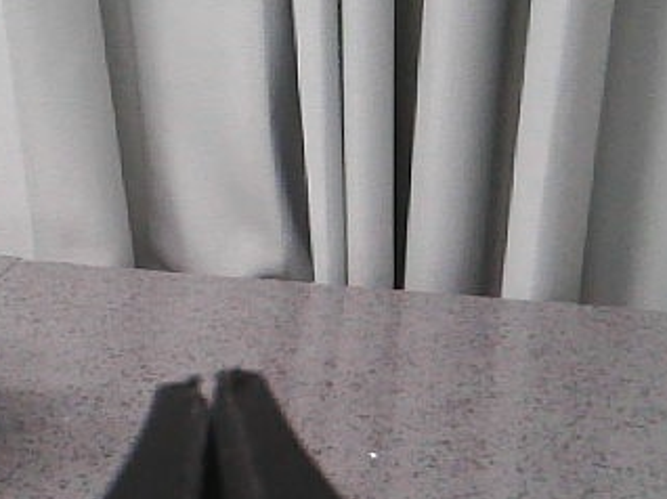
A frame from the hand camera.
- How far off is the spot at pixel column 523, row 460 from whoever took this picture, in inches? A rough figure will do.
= 18
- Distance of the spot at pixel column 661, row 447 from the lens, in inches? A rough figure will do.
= 18
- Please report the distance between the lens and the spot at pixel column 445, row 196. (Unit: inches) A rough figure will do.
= 25
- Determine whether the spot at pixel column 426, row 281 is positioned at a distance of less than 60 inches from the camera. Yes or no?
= yes
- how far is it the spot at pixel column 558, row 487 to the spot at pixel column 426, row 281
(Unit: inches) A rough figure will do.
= 9
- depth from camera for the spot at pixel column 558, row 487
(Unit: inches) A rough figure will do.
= 17
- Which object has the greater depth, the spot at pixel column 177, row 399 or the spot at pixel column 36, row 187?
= spot at pixel column 36, row 187
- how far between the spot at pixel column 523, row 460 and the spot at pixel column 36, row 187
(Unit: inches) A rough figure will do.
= 13
